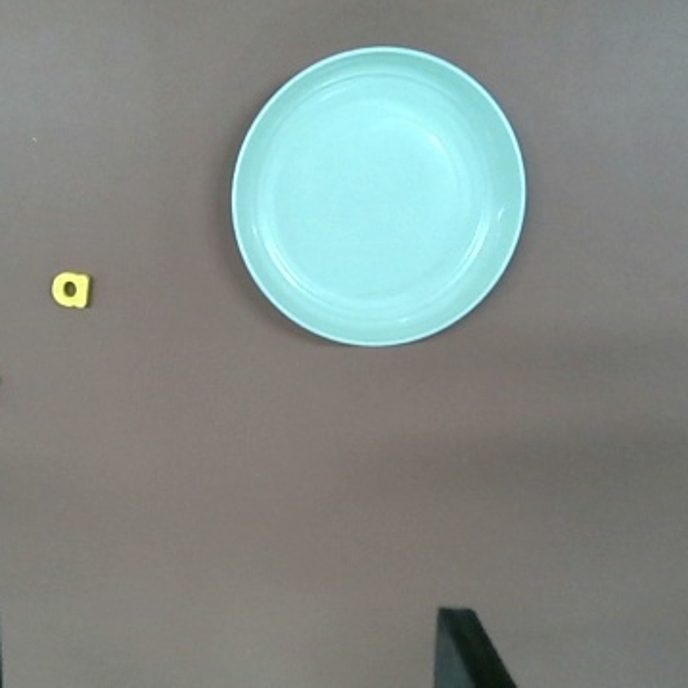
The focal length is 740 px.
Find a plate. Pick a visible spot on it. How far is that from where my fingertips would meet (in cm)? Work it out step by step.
Where the fingertips would meet: at (224, 623), depth ≈ 16.4 cm
Plate: at (380, 167), depth ≈ 51.6 cm
Forward = object depth - fingertip depth = 51.6 - 16.4 = 35.2 cm
Right of the fingertips ≈ 8.5 cm
Down from the fingertips ≈ -18.9 cm
Distance = √(forward² + right² + down²) = √(35.2² + 8.5² + (-18.9)²) = 40.8 cm
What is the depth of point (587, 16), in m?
0.496
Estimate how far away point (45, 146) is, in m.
0.517
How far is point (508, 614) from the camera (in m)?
0.601
